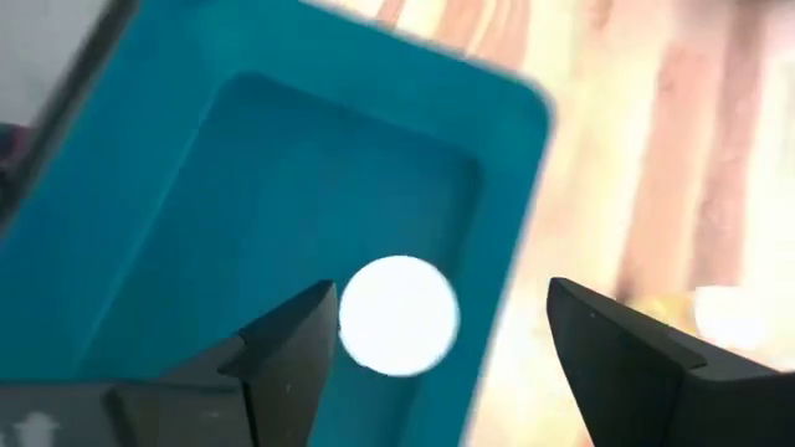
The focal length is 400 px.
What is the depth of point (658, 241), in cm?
24.7
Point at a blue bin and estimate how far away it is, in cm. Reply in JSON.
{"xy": [288, 149], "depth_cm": 23.5}
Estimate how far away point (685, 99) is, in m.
0.270
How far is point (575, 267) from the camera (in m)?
0.238
